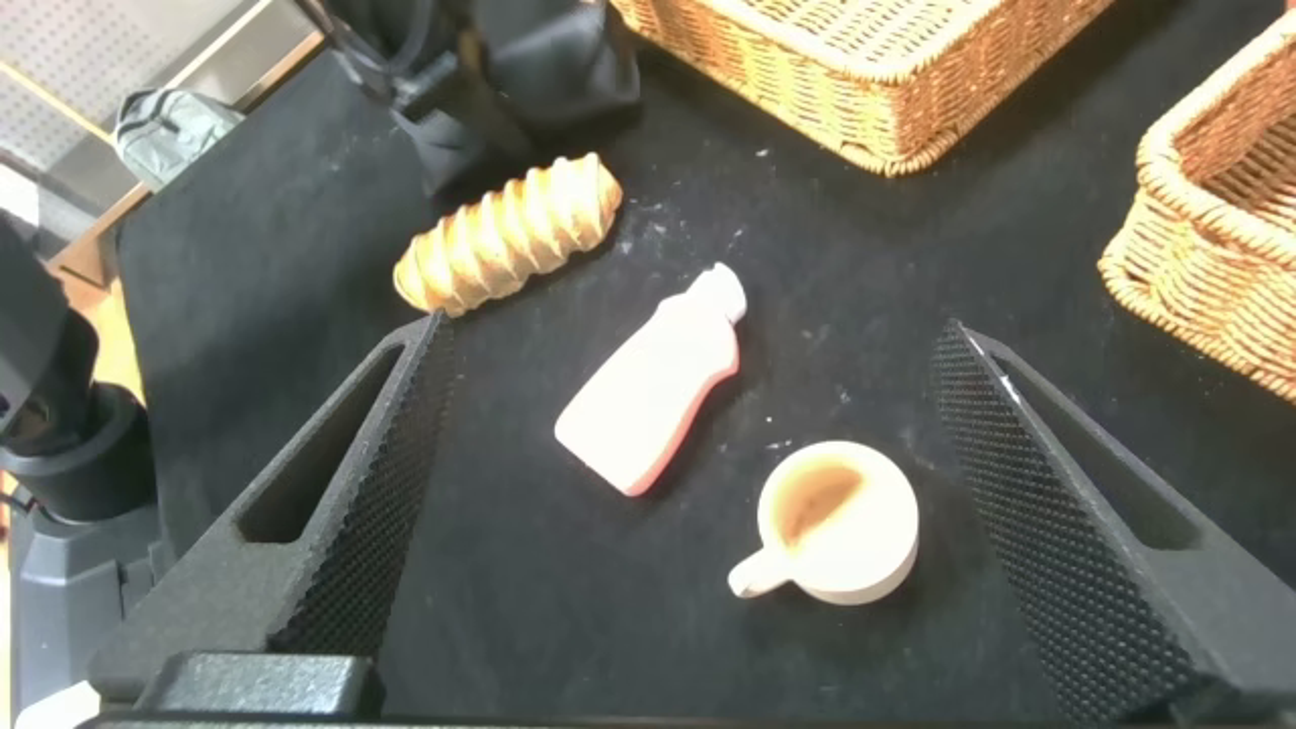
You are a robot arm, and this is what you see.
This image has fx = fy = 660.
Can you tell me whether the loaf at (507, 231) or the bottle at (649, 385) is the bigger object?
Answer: The loaf.
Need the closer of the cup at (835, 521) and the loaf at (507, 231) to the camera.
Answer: The cup.
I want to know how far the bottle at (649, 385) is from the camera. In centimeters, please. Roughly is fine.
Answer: 30cm.
